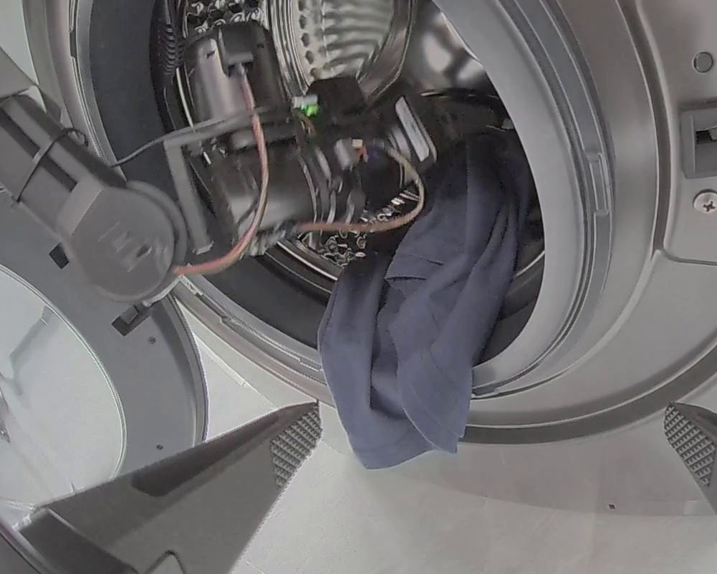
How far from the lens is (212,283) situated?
32.0 cm

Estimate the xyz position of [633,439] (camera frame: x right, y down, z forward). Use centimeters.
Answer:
(15.9, 10.4, 18.3)

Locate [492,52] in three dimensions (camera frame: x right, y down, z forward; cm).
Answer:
(3.0, -5.8, 7.6)

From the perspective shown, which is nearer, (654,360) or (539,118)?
(539,118)

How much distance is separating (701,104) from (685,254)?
5.2cm

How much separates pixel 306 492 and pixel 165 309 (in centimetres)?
46.5

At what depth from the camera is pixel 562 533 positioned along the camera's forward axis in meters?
0.379

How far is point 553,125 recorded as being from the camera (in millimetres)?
82

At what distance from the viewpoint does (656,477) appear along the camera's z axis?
0.728 ft

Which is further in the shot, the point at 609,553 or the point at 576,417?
the point at 609,553

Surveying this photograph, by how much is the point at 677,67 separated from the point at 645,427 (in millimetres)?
197

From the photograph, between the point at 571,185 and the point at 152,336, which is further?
the point at 152,336

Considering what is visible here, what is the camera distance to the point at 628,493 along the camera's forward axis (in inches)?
10.63

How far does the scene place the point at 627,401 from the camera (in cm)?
16.2

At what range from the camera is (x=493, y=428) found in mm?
263

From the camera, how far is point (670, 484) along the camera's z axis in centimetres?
22.6

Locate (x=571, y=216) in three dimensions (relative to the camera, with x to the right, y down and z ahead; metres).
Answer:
(0.064, -0.021, 0.099)

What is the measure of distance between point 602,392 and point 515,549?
1.215ft

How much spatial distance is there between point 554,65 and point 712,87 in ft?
0.134

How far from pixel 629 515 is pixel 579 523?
0.062m

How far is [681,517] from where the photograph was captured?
294 mm

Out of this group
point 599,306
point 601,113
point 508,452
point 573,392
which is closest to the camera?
point 601,113

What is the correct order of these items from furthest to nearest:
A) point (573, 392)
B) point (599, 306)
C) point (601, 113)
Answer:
1. point (573, 392)
2. point (599, 306)
3. point (601, 113)
